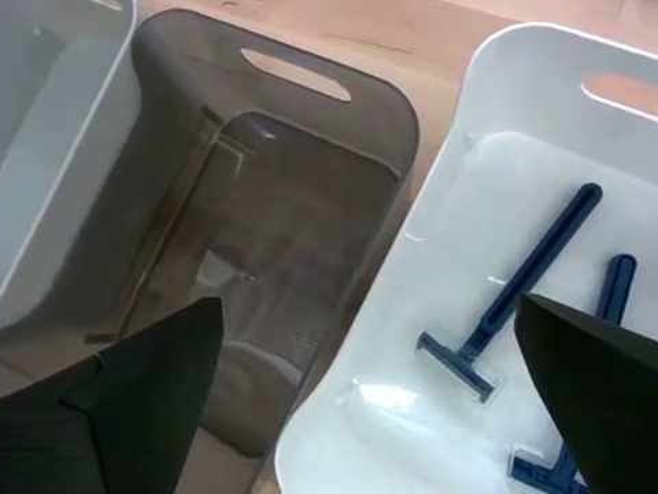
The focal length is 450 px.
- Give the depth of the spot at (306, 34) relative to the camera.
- 27.0 cm
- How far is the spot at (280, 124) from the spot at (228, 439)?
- 18.0 cm
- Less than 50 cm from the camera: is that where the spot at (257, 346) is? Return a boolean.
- true
